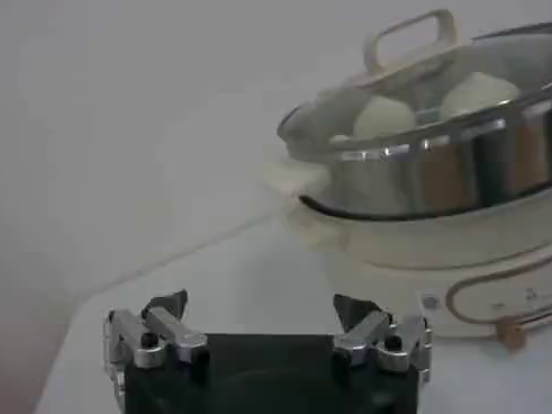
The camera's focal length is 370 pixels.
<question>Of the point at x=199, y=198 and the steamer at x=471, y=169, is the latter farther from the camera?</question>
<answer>No.</answer>
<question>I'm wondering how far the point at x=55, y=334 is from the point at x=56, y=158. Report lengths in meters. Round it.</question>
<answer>0.38 m or so.</answer>
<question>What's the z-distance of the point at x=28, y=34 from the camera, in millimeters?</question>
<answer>It's 534 mm away.</answer>
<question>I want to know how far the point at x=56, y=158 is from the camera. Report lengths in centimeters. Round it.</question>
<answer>That's 61 cm.</answer>
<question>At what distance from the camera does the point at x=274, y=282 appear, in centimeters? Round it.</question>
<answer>54 cm from the camera.</answer>
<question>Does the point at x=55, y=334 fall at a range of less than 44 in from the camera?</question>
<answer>Yes.</answer>
